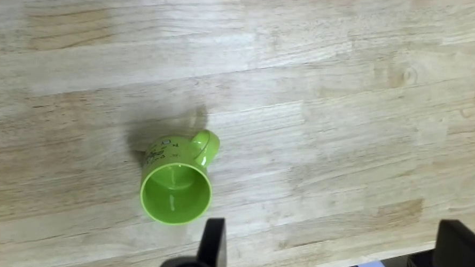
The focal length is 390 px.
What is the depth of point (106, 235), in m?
0.584
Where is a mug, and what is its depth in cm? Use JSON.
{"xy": [175, 194], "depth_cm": 54.5}
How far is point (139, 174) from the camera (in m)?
0.552
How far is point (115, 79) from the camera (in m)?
0.487
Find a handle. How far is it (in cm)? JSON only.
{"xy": [206, 140], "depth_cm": 50.5}
